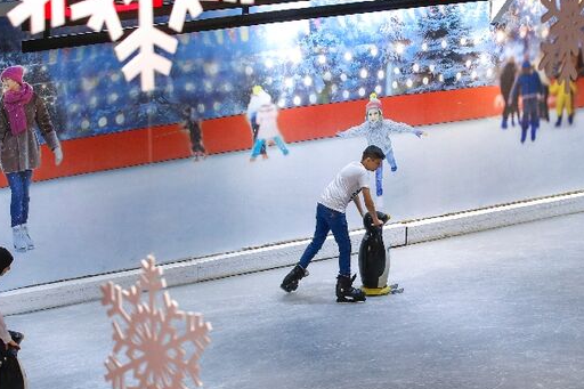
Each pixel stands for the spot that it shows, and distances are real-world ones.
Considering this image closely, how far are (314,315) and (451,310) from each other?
1223 mm

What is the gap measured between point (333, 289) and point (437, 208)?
215 centimetres

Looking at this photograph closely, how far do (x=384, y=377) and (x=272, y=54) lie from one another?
402cm

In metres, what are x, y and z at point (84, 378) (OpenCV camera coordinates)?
(-1.65, 1.46, 11.32)

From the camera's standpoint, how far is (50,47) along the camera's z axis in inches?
460

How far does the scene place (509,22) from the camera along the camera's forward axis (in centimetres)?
1487

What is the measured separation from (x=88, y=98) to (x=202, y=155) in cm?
132

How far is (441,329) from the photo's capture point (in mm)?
12033

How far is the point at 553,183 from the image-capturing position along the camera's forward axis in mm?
15753

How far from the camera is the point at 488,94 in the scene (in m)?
15.0

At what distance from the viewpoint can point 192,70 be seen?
13390mm

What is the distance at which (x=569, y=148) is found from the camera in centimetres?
1576

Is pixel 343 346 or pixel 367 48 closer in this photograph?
pixel 343 346

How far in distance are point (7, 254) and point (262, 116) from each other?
4461 millimetres

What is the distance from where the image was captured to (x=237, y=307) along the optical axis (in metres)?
13.0

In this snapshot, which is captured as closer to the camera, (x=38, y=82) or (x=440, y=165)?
(x=38, y=82)

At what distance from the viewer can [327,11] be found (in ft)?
41.7

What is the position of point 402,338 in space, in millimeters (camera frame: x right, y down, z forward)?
(927, 1212, 11849)

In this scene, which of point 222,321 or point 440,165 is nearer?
point 222,321

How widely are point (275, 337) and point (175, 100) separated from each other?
8.76 feet

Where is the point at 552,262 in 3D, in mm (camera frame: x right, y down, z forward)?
(2592, 681, 13914)
